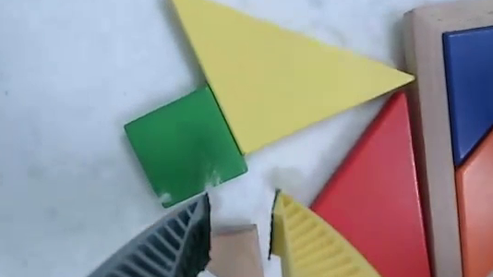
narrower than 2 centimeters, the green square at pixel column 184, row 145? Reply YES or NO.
NO
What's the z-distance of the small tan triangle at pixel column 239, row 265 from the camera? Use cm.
17
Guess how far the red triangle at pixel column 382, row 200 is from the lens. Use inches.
6
